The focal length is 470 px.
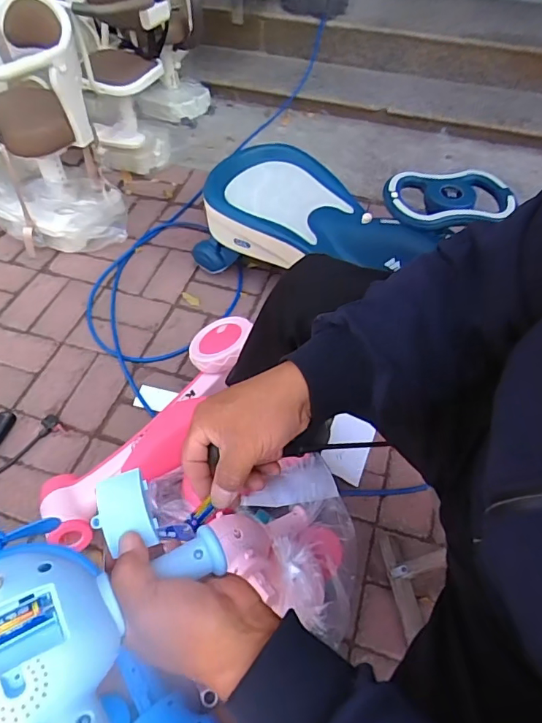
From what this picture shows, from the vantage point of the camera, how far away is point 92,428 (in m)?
1.006

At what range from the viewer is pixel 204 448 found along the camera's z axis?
412mm

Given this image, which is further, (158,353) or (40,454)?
(158,353)

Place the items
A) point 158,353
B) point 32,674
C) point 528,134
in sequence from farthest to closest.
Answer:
point 528,134
point 158,353
point 32,674

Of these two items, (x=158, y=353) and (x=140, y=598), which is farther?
(x=158, y=353)

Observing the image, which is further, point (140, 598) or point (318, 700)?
point (140, 598)

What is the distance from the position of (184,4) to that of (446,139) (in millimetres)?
1020

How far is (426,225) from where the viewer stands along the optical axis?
827 millimetres

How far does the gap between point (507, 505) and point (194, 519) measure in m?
0.234

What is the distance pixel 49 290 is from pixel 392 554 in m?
1.041

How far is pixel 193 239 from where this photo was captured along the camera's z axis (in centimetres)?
137.1

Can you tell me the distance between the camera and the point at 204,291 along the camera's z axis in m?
1.244

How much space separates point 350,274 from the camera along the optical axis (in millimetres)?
549

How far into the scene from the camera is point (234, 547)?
71.7cm

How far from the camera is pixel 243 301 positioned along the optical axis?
1227mm

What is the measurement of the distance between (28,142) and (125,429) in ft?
2.379

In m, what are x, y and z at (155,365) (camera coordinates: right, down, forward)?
(-0.271, 0.009, 1.104)

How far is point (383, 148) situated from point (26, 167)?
1.170 m

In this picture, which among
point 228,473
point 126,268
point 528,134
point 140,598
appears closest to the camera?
point 140,598

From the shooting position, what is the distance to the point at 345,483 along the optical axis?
0.917 m

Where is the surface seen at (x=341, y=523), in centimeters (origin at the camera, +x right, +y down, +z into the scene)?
(12.2, 28.1, 81.6)

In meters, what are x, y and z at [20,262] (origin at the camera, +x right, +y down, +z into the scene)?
(-0.686, -0.271, 1.291)

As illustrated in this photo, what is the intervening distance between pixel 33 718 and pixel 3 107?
130.5 centimetres
